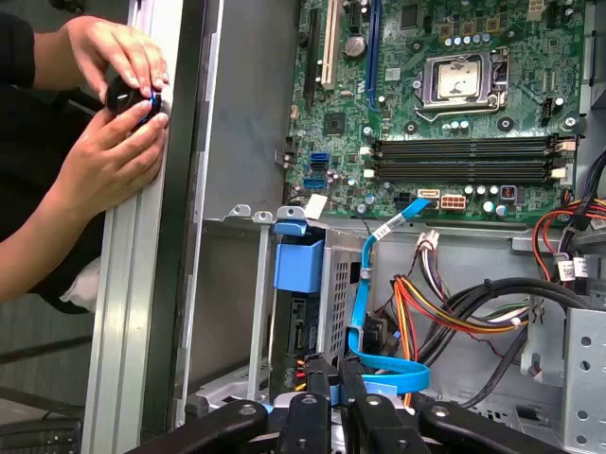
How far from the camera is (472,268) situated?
31.8cm

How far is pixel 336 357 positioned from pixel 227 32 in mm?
251

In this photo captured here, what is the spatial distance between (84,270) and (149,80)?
0.543 m

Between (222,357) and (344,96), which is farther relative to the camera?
(344,96)

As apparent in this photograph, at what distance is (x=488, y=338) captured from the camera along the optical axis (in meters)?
0.311

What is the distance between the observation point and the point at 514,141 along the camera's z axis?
11.73 inches

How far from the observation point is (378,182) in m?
0.343

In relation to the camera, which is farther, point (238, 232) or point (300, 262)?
point (238, 232)

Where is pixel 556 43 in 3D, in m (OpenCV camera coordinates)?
(0.202, -0.150, 0.294)

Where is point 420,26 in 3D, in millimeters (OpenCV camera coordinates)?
(108, -188, 339)

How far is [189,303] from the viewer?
230mm

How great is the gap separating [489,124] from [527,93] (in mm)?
37

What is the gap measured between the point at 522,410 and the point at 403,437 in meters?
0.268

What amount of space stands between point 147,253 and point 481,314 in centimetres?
38.1

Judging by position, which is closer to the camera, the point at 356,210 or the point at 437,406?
the point at 437,406

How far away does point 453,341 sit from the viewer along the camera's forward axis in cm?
32.3

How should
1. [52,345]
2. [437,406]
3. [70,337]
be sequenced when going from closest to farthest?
[437,406] → [52,345] → [70,337]

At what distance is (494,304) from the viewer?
0.971ft

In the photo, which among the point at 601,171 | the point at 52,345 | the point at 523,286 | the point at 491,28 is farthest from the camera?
the point at 52,345

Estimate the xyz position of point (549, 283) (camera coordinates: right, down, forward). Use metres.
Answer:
(0.151, 0.032, 0.227)

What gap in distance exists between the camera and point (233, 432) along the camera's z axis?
0.099 m

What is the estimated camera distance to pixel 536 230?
277 mm

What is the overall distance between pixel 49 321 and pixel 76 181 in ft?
5.320
